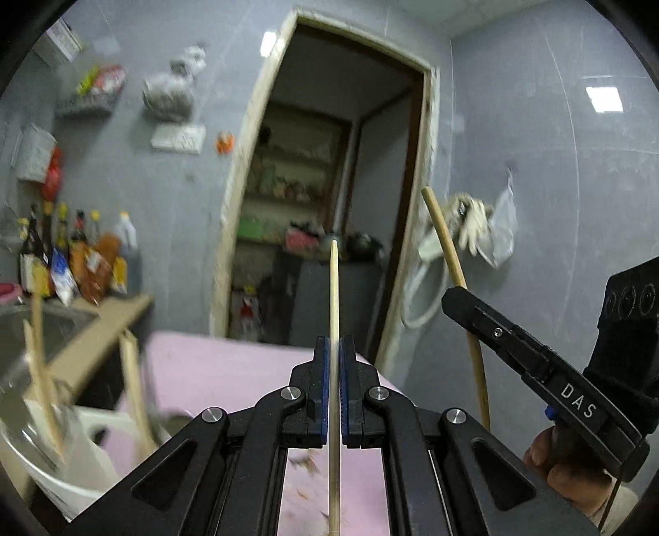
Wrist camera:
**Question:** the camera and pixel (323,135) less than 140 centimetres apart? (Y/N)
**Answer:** N

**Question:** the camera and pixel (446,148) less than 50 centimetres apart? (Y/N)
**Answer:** N

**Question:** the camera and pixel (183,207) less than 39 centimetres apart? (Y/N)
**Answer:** N

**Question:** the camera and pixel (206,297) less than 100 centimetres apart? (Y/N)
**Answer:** Y

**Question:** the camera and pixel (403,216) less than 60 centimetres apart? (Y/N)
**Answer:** N

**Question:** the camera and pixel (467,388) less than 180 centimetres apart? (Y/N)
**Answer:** Y

